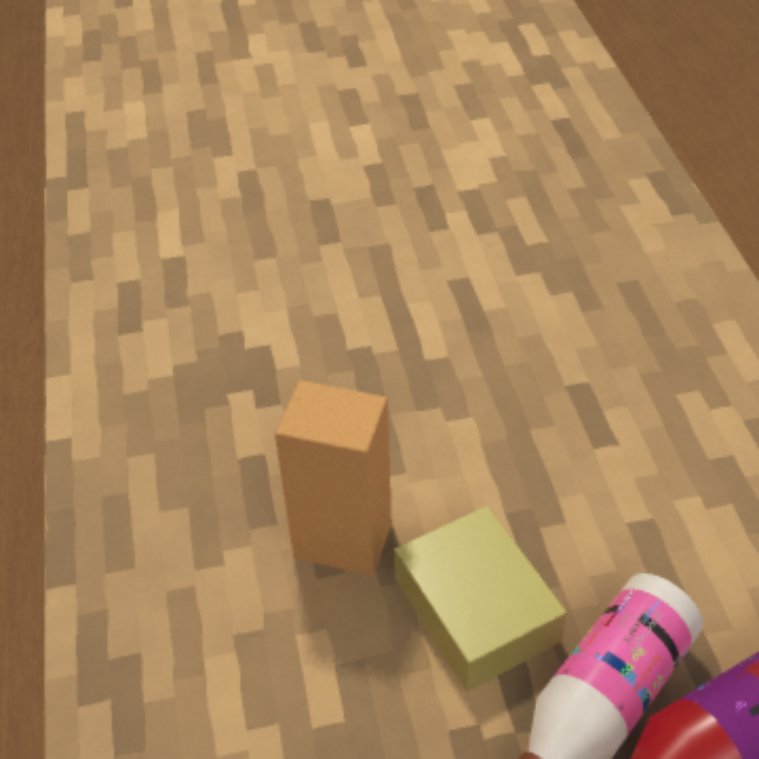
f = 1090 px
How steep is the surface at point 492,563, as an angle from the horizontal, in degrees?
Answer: 0
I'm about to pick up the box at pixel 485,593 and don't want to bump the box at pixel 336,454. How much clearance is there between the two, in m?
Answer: 0.015
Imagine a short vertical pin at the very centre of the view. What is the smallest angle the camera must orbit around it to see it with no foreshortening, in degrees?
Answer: 47
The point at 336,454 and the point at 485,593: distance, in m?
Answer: 0.141
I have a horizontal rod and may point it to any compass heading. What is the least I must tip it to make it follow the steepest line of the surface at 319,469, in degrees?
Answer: 90
